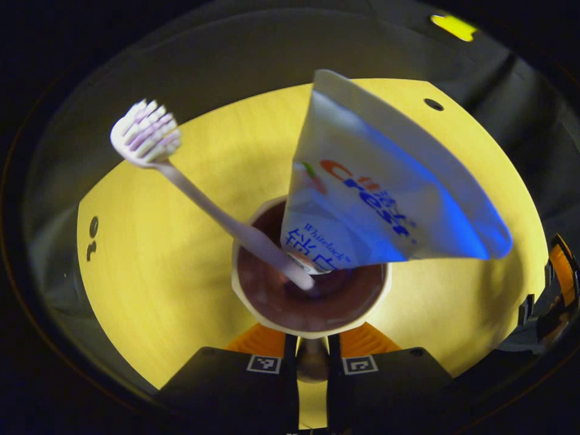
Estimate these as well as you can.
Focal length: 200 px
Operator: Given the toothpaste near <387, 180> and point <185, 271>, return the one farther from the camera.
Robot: Point <185, 271>
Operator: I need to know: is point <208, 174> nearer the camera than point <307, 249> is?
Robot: No
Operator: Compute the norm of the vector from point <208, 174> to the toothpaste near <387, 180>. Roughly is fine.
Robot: Approximately 27 cm
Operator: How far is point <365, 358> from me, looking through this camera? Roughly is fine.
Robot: Approximately 6 cm
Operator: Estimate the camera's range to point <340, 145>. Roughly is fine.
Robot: Approximately 4 cm
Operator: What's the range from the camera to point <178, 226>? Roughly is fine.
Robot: Approximately 25 cm
